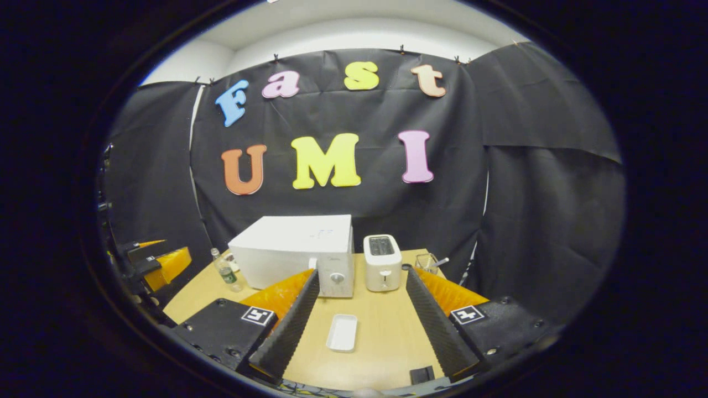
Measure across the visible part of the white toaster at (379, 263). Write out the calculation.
Real span ≈ 12.2 cm
Edges: (365, 264), (402, 262)
Apparent span = √((402 - 365)² + (264 - 262)²) = 37 px
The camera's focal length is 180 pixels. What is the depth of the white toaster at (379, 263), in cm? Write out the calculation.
Depth = focal length · real span / apparent span = 180 · 12.2 / 37 = 59.4 cm
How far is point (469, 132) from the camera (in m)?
0.809
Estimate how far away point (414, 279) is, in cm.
12.0
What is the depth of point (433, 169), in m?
0.885
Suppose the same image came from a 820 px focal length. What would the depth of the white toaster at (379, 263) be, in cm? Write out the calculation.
Depth = focal length · real span / apparent span = 820 · 12.2 / 37 = 270.4 cm
